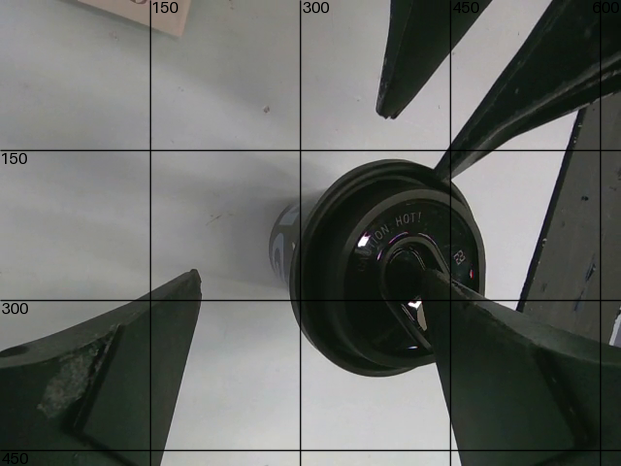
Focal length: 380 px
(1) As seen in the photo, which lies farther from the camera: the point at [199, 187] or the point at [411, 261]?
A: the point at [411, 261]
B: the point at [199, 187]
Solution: B
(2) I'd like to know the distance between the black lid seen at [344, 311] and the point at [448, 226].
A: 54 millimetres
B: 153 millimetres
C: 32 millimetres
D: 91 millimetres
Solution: A
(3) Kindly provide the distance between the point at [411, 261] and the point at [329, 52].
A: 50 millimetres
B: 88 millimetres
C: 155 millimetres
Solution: C
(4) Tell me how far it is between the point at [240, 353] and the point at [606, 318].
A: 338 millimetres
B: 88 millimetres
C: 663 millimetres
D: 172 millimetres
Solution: A
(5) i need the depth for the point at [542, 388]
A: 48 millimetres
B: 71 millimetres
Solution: B
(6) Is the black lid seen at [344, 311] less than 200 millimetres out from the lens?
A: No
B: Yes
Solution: B
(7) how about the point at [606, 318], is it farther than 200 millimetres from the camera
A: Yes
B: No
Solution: A
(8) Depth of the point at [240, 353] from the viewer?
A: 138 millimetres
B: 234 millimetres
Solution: B
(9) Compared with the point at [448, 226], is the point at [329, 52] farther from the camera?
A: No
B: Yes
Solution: B
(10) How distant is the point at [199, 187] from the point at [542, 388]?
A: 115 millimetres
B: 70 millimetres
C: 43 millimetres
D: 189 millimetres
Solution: D
